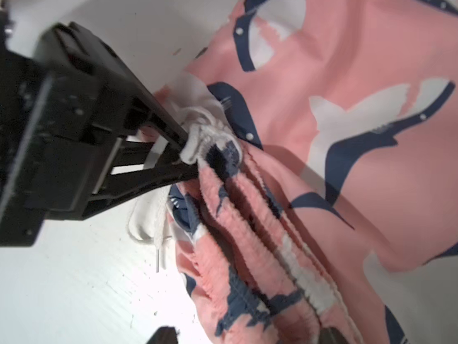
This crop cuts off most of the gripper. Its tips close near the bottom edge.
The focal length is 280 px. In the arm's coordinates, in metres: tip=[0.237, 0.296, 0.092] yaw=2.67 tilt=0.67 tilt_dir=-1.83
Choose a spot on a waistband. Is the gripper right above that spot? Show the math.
Waistband: at (255, 245)
Where the gripper would land: (261, 307)
Gap right in the picture ≈ -0.003 m
Gap up in the picture ≈ 0.029 m
Picture right, in the arm's axes = (cos(yaw), sin(yaw)) = (cos(2.67), sin(2.67)) = (-0.891, 0.454)
Picture up, in the arm's axes = (-sin(yaw), cos(yaw)) = (-0.454, -0.891)
Move = gap right × picture right + gap up × picture up = -0.003 × (-0.891, 0.454) + 0.029 × (-0.454, -0.891) = (-0.010, -0.027) m
New position = tip + move = (0.237, 0.296) + (-0.010, -0.027) = (0.227, 0.269) m
Distance to move = √((-0.010)² + (-0.027)²) = 0.029 m
Lined up (within 0.02 m)? 0.029 ≥ 0.02, so no
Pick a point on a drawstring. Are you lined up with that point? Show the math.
Drawstring: at (148, 215)
Where the gripper would land: (261, 307)
Gap right in the picture ≈ -0.084 m
Gap up in the picture ≈ 0.046 m
Picture right, in the arm's axes = (cos(yaw), sin(yaw)) = (cos(2.67), sin(2.67)) = (-0.891, 0.454)
Picture up, in the arm's axes = (-sin(yaw), cos(yaw)) = (-0.454, -0.891)
Move = gap right × picture right + gap up × picture up = -0.084 × (-0.891, 0.454) + 0.046 × (-0.454, -0.891) = (0.054, -0.079) m
New position = tip + move = (0.237, 0.296) + (0.054, -0.079) = (0.291, 0.217) m
Distance to move = √(0.054² + (-0.079)²) = 0.096 m
Lined up (within 0.02 m)? 0.096 ≥ 0.02, so no
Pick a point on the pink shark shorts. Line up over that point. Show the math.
Pink shark shorts: at (449, 142)
Where the gripper would land: (261, 307)
Gap right in the picture ≈ 0.105 m
Gap up in the picture ≈ 0.084 m
Picture right, in the arm's axes = (cos(yaw), sin(yaw)) = (cos(2.67), sin(2.67)) = (-0.891, 0.454)
Picture up, in the arm's axes = (-sin(yaw), cos(yaw)) = (-0.454, -0.891)
Move = gap right × picture right + gap up × picture up = 0.105 × (-0.891, 0.454) + 0.084 × (-0.454, -0.891) = (-0.132, -0.027) m
New position = tip + move = (0.237, 0.296) + (-0.132, -0.027) = (0.105, 0.269) m
Distance to move = √((-0.132)² + (-0.027)²) = 0.135 m
Lined up before moving (within 0.02 m)? 0.135 ≥ 0.02, so no
